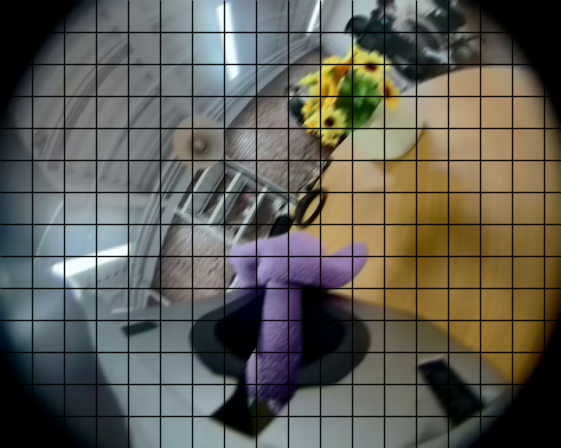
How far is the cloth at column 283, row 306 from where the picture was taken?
About 2.5 in
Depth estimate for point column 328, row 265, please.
About 2.9 in
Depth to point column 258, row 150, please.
About 93.2 in
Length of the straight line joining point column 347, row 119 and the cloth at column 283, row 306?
About 7.9 in
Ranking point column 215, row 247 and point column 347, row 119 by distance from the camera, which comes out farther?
Point column 215, row 247
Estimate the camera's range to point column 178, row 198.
About 84.4 in
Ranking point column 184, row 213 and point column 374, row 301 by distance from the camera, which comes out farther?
Point column 184, row 213
